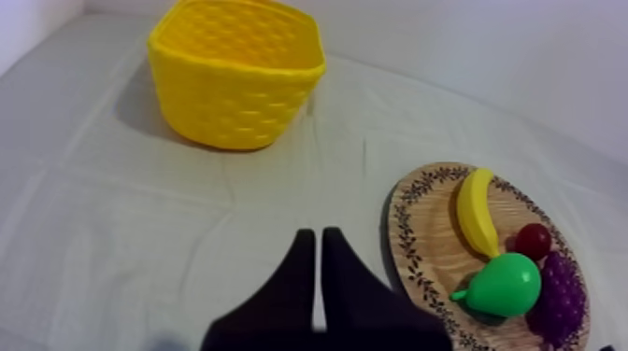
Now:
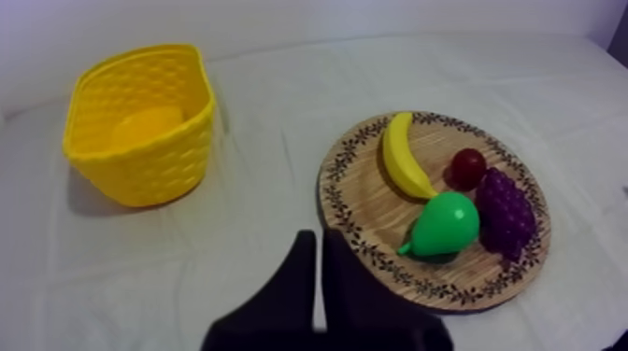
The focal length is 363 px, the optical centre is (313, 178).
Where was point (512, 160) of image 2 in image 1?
[568, 254]
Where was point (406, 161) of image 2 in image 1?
[482, 211]
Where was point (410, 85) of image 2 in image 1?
[492, 152]
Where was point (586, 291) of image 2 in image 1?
out of view
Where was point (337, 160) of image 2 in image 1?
[414, 185]
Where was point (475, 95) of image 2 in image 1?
[546, 185]
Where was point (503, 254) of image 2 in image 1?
[544, 338]
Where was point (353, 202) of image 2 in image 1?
[419, 230]
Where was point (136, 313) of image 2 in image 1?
[141, 243]
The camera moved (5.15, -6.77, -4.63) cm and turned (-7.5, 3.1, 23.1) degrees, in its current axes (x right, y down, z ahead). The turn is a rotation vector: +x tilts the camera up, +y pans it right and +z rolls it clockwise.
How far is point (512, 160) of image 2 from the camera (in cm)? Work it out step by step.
In image 1: (568, 254)
Lens distortion: too large to triangulate
Depth by eye ~ 50.4 cm
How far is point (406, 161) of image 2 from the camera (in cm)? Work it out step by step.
In image 1: (482, 211)
Lens distortion: too large to triangulate
Depth by eye ~ 45.2 cm
